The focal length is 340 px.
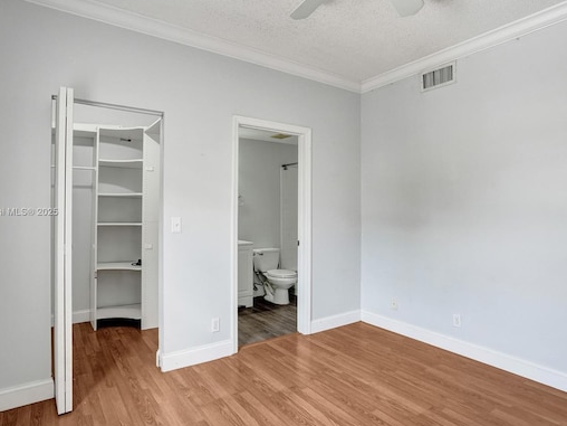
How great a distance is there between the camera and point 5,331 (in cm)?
210

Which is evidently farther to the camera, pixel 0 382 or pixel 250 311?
pixel 250 311

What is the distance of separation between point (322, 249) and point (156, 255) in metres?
1.80

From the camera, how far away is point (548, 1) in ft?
8.02

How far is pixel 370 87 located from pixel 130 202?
3.16 metres

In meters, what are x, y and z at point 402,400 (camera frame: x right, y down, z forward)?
(0.81, 1.28, 2.32)

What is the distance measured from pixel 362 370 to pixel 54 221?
8.56ft

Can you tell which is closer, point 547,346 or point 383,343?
point 547,346

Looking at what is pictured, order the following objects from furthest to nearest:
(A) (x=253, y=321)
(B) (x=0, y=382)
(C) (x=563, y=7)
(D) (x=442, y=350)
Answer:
1. (A) (x=253, y=321)
2. (D) (x=442, y=350)
3. (C) (x=563, y=7)
4. (B) (x=0, y=382)

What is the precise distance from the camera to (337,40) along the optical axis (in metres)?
2.98

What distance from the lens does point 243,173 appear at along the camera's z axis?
5.40 meters

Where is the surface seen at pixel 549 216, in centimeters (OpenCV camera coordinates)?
(200, 2, 259)

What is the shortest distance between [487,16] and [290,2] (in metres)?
1.52

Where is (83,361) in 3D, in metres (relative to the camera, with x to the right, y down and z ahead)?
(-1.70, 1.26, 2.79)

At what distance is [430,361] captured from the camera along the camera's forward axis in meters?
2.94

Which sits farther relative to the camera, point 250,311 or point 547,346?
point 250,311

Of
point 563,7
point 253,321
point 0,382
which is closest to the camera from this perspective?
point 0,382

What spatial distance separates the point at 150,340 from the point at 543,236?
3.54 m

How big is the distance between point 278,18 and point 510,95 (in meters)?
1.98

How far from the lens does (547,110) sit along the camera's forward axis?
2608mm

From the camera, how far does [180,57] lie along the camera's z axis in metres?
2.77

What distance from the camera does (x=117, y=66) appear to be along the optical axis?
2.49m

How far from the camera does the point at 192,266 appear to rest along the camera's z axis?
2.82m
